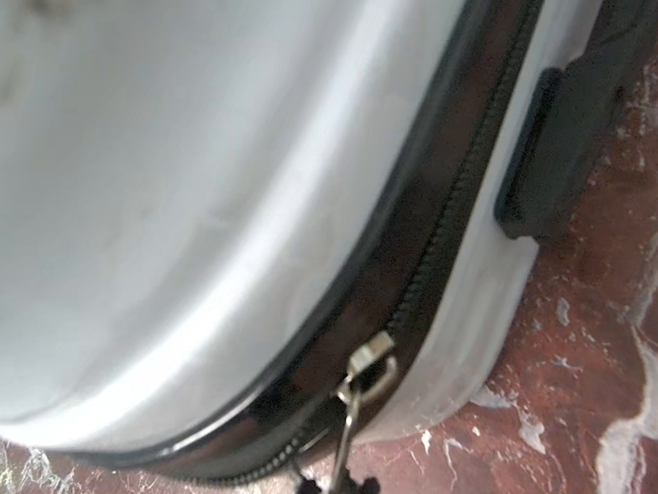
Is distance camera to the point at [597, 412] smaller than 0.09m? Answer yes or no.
No
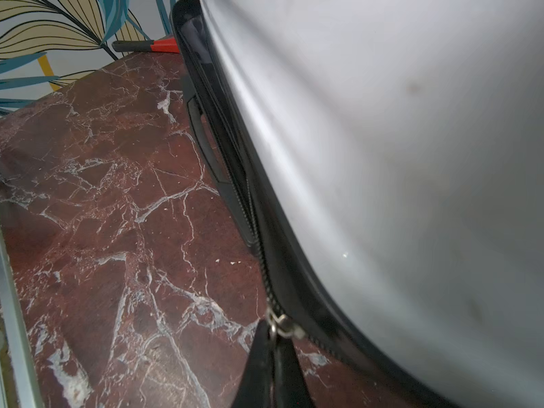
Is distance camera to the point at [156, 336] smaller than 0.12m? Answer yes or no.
No
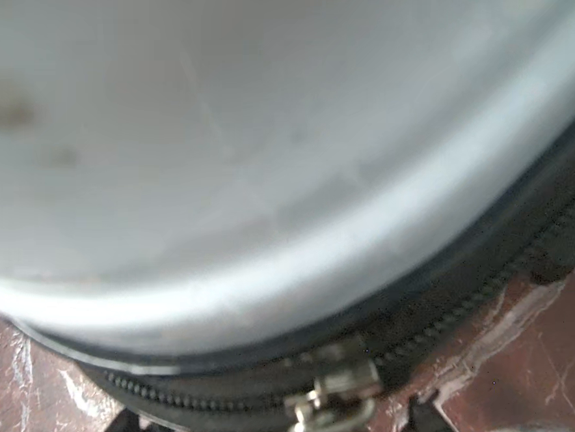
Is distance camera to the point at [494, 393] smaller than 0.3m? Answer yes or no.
Yes
